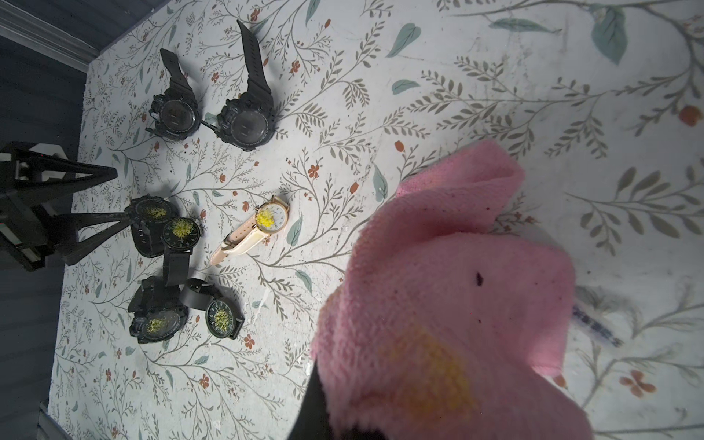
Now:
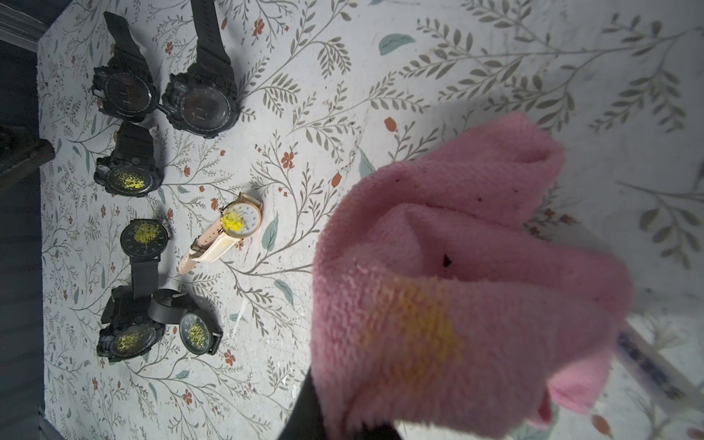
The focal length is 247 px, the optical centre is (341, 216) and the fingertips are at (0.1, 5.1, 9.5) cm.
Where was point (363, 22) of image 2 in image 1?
[380, 69]
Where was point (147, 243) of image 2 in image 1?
[183, 237]
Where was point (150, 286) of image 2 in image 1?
[181, 276]
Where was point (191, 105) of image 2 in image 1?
[238, 124]
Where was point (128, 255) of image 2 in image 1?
[166, 247]
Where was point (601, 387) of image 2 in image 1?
[563, 352]
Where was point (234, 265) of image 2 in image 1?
[260, 258]
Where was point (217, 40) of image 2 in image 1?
[261, 75]
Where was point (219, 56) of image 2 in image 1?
[263, 87]
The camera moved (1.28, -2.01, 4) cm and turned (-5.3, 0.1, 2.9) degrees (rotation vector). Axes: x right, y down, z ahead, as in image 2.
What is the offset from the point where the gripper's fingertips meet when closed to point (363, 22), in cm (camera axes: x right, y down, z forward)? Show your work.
In image 1: (380, 69)
Lens distortion: small, but non-square pixels can throw off triangulation
Depth by eye ~ 16.8 cm
Right of the camera ~ 1.6 cm
Down from the camera ~ -12.3 cm
From the fingertips = (right, down, depth) - fingertips = (1.6, -12.3, 16.8) - (0.1, 5.1, 9.5) = (1.5, -17.4, 7.3) cm
Between the fingers? no
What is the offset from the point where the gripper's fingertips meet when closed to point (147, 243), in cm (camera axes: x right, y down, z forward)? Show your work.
In image 1: (183, 237)
Lens distortion: small
With the camera's turn undone = (183, 237) rotated by (5.3, -0.1, -2.9) degrees = (184, 222)
Parallax in x = 184 - 147 = 37 px
Pixels from centre = 184 - 341 = -157 px
Depth = (focal length * move right - pixels from centre * move ahead) / parallax = (247 * 1.28 - (-157) * 4) / 37 = (316.16 - (-628)) / 37 = 944.16 / 37 = 25.5 cm
Right of the camera ~ -19.9 cm
Down from the camera ~ 2.6 cm
From the fingertips = (right, down, depth) - fingertips = (-19.9, 2.6, 25.5) - (0.1, 5.1, 9.5) = (-20.0, -2.5, 16.0) cm
Between the fingers? no
